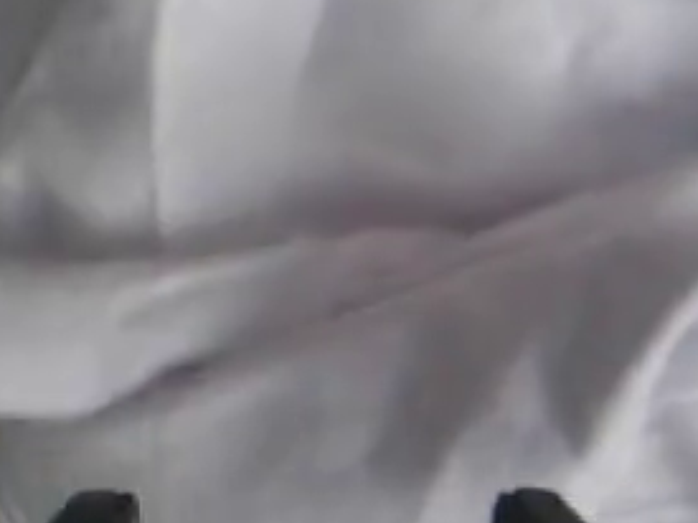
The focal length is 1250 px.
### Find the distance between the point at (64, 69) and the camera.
8.4 in

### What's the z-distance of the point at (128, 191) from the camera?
8.5 in

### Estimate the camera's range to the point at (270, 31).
8.8 in

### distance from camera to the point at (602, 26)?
8.9 in

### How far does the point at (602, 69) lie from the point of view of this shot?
8.9 in

